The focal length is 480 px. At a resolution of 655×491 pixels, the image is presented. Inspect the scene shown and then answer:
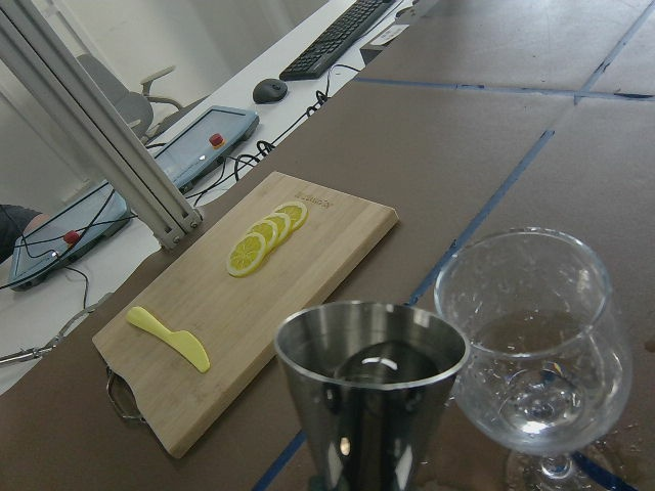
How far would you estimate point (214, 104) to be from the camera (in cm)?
134.5

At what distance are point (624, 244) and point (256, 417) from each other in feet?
1.15

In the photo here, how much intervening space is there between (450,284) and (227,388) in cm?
30.7

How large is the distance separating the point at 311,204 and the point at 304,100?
0.60 metres

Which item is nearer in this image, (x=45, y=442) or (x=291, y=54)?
(x=45, y=442)

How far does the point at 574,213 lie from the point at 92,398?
543 mm

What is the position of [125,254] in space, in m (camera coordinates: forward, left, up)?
(0.953, 0.405, -0.012)

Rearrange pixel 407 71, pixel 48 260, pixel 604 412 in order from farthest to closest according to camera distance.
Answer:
pixel 48 260, pixel 407 71, pixel 604 412

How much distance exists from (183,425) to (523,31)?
707 mm

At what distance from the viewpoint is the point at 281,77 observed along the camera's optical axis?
1.26 meters

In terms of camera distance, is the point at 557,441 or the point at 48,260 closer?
the point at 557,441

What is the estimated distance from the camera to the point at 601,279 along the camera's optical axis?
0.17 m

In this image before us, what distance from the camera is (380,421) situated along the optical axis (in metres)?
0.16

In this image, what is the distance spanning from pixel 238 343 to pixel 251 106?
34.79 inches

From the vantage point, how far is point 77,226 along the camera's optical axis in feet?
3.47

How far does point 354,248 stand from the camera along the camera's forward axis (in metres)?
0.51

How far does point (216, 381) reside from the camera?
0.46 meters

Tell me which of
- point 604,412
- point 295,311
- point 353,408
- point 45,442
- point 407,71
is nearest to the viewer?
point 353,408

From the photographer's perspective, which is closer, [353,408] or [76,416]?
[353,408]

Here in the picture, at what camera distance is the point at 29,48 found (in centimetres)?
50.6

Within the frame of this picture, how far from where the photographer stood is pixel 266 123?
44.01 inches

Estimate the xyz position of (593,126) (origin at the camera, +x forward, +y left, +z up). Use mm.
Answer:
(513, -286, 132)

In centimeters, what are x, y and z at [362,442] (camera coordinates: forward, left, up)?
(16.7, -1.2, -6.8)
